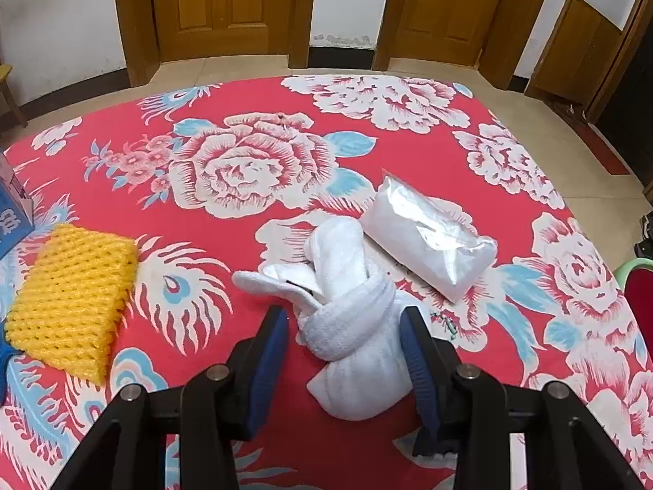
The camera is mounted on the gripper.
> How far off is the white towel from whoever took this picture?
11.1 cm.
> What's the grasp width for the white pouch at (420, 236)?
3.3 cm.
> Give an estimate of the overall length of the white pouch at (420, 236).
6.5 cm.
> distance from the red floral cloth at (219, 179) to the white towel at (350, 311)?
12.9 cm.
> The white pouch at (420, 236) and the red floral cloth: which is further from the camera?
The red floral cloth.
